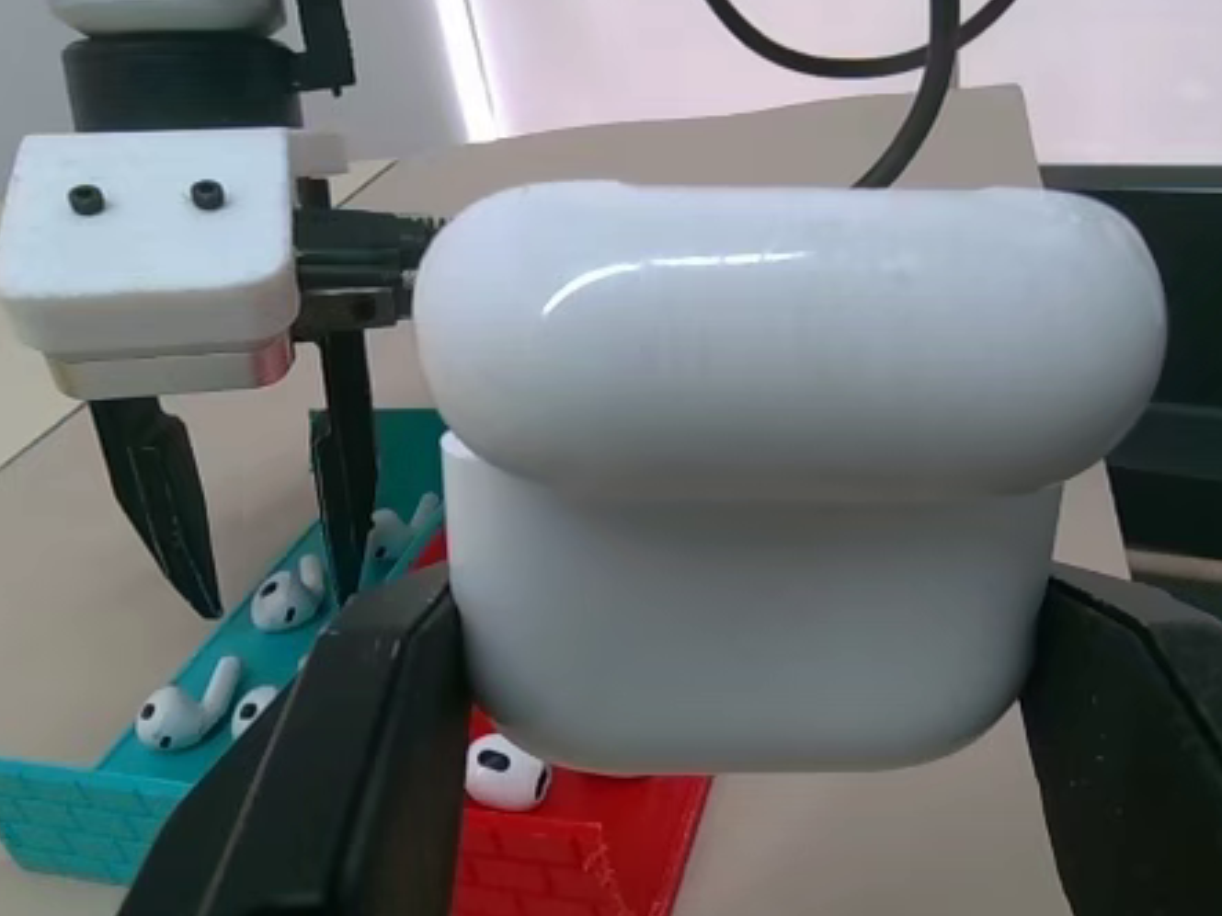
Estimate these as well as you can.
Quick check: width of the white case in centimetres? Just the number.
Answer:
4.5
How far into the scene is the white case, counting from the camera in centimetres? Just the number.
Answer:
7.4
